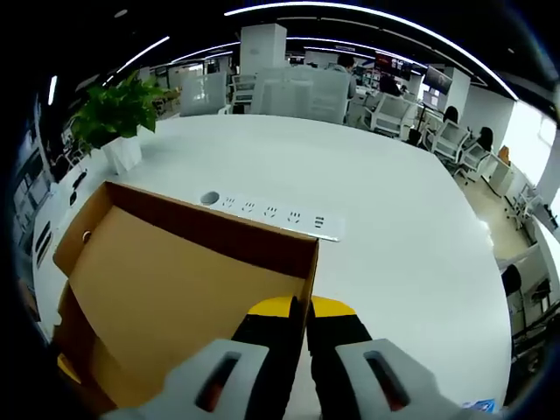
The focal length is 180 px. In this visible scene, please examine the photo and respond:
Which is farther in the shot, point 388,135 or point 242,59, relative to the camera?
point 242,59

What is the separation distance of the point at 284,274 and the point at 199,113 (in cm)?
177.1

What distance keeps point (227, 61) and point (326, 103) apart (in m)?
4.989

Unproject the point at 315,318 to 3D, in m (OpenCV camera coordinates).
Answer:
(0.010, 0.051, 0.079)

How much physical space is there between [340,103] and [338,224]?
671 mm

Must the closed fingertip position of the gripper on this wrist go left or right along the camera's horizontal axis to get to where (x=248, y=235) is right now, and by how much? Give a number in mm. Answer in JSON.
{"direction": "left", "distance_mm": 44}

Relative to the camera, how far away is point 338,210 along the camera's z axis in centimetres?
33.5

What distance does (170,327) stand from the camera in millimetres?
95

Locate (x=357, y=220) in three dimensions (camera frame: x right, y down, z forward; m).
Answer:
(0.113, 0.013, 0.320)

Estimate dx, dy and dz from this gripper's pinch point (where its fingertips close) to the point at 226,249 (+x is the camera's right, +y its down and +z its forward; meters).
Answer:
(-0.066, -0.026, 0.012)

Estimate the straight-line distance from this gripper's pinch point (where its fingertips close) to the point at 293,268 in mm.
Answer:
19

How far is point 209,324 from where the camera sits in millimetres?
104

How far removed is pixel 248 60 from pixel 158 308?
18.031 feet

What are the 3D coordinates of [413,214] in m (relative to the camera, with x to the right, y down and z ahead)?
(0.258, 0.004, 0.342)

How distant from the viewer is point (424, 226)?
12.57 inches

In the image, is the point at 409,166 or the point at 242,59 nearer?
the point at 409,166

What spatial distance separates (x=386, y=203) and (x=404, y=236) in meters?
0.091

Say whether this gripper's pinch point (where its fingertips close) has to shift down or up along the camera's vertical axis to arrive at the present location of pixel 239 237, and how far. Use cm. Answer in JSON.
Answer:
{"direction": "up", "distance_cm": 3.8}

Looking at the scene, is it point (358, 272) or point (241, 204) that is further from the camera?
point (241, 204)

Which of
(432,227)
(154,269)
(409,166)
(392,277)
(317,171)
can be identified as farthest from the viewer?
(409,166)

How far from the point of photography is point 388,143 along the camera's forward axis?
2.083 feet

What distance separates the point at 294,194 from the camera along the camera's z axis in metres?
0.360

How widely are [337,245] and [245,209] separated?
17.0 centimetres

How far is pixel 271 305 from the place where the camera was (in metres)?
0.090

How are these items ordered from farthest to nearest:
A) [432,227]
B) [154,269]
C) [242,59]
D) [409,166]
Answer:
[242,59] → [409,166] → [432,227] → [154,269]

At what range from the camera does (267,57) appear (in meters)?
3.485

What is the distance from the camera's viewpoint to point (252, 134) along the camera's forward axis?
0.587 m
